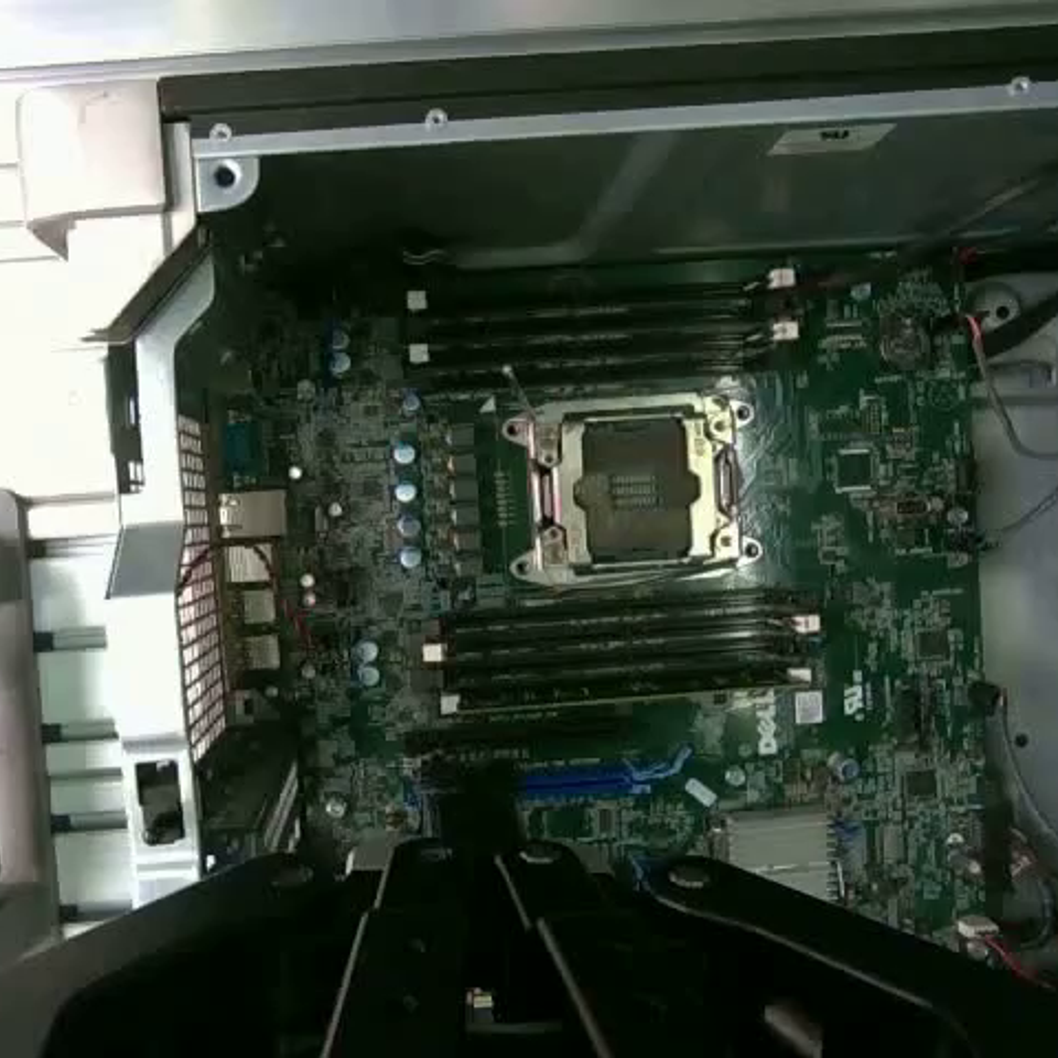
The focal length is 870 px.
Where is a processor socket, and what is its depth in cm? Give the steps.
Position in the image: (633, 474)
Edges: (529, 496), (736, 482)
Size in the image = sqrt((736 - 529)^2 + (496 - 482)^2) = 207 px
Real size: about 8.4 cm
Depth = focal length * real size / size in the image = 870 * 8.4 / 207 = 35.3 cm
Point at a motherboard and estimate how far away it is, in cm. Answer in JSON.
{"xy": [613, 541], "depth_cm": 35.0}
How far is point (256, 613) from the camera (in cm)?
33.6
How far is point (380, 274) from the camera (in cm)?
33.6
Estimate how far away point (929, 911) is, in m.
0.361
